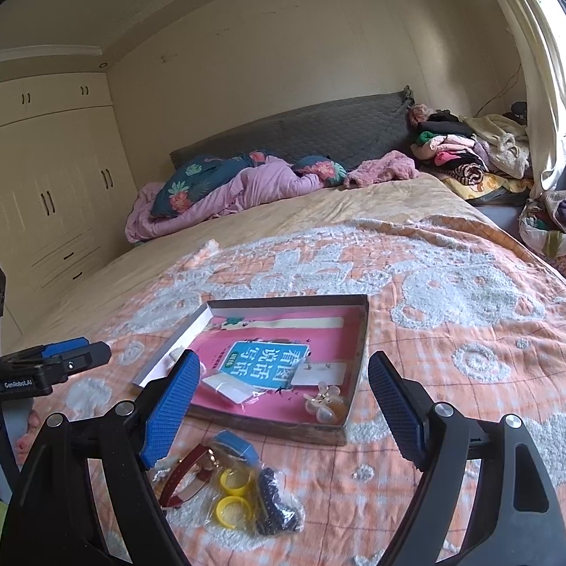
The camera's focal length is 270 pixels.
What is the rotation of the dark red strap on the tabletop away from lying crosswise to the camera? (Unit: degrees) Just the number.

57

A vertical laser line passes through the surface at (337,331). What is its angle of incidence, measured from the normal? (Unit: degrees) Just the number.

2

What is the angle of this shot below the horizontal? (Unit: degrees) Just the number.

26

